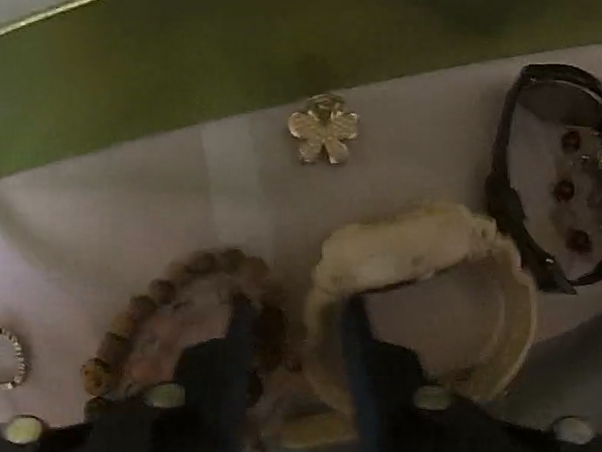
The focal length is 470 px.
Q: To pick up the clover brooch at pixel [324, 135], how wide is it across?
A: 2.1 centimeters
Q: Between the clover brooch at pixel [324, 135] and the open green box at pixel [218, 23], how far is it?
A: 5.3 centimeters
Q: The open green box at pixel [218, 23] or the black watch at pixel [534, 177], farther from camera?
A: The black watch
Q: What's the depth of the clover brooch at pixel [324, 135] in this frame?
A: 14.1 centimeters
